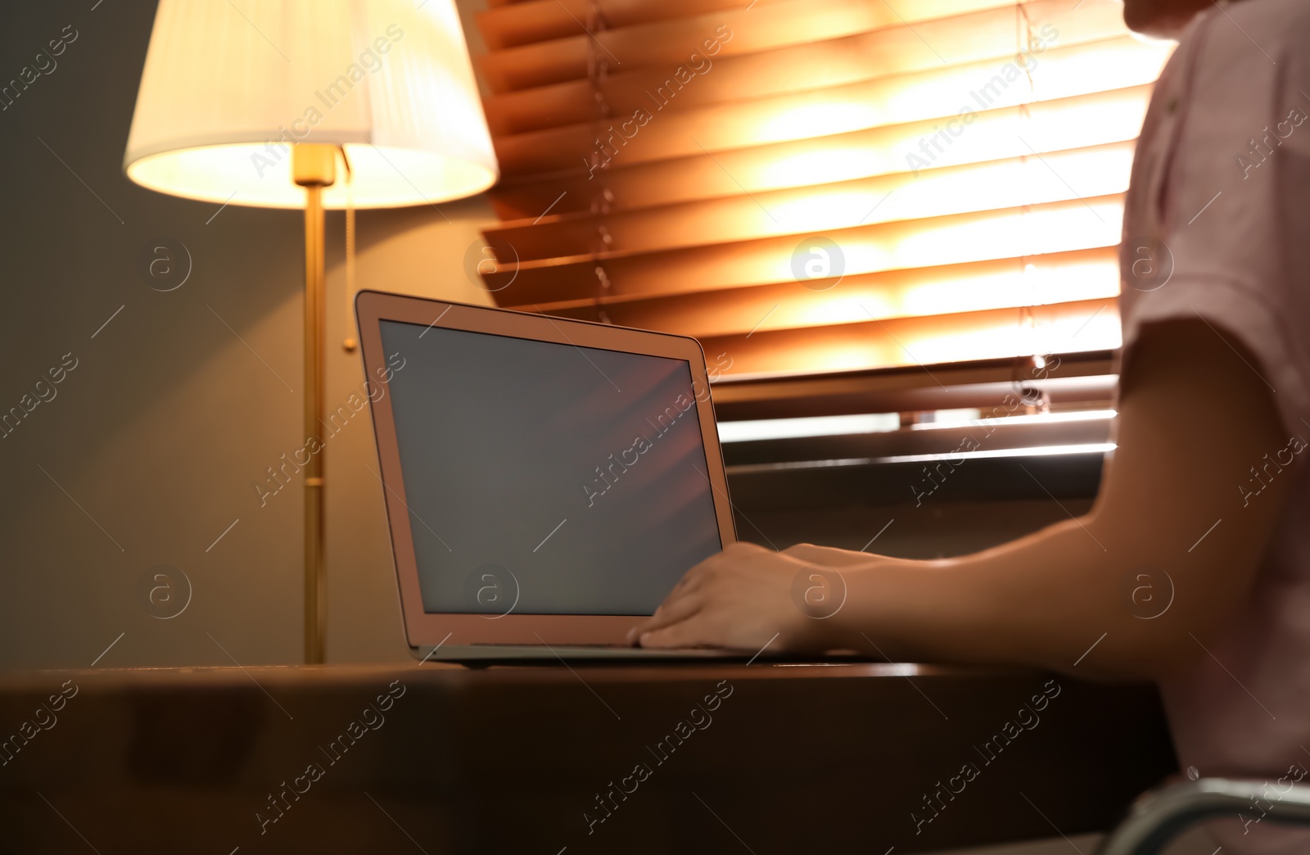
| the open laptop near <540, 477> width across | 11 inches |
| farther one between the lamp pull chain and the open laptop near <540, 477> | The lamp pull chain |
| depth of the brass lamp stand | 41 inches |
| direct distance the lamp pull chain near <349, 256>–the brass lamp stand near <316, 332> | 3 inches |
